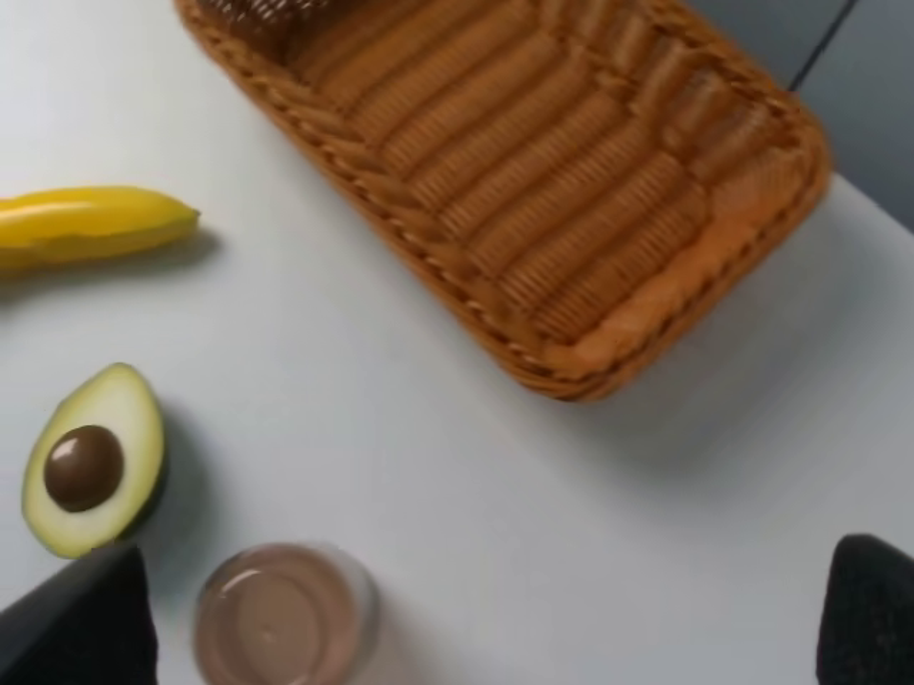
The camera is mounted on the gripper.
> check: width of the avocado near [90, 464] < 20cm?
yes
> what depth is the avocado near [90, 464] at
15.4in
